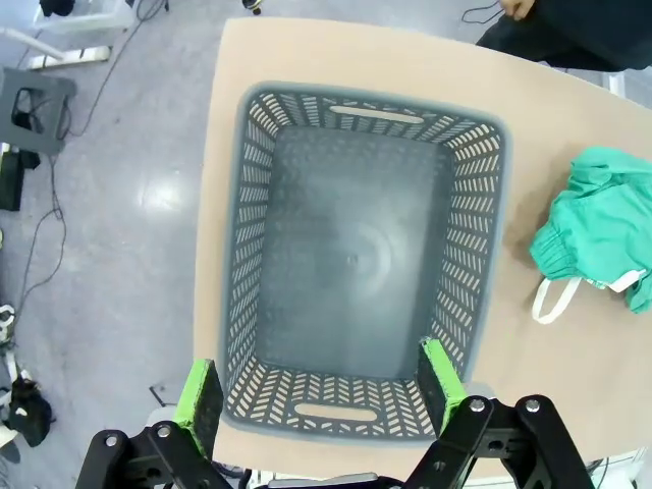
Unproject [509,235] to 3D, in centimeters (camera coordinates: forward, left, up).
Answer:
(40.2, -22.0, 1.5)

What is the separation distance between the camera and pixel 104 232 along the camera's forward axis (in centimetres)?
130.7

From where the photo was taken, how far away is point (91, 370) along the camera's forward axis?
1.404 meters

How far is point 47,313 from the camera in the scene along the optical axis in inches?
54.08

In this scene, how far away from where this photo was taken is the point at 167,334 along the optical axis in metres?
1.359

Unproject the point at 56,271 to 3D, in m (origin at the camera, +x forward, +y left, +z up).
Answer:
(1.342, 1.205, -0.105)

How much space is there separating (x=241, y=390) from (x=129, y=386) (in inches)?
54.99

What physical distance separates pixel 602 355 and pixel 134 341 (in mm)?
1556

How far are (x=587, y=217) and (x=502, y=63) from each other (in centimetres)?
20.7

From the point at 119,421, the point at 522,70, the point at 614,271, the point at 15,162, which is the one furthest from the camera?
the point at 119,421

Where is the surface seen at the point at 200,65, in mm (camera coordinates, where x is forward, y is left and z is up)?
(1202, 465, 679)

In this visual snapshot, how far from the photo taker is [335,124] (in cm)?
36.8

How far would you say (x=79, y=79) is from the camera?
1218mm

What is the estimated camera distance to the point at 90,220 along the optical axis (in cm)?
130.3

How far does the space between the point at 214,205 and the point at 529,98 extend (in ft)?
1.313

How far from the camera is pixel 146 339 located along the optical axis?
53.77 inches

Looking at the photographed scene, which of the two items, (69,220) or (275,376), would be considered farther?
(69,220)

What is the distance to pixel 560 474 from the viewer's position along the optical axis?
0.063 m

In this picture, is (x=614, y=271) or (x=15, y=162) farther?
(x=15, y=162)

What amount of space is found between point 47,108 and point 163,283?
1.003 metres

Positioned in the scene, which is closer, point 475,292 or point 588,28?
point 475,292

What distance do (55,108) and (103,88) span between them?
23.2 centimetres

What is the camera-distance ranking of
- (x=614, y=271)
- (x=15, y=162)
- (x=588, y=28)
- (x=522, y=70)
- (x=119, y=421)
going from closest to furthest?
(x=614, y=271)
(x=522, y=70)
(x=588, y=28)
(x=15, y=162)
(x=119, y=421)
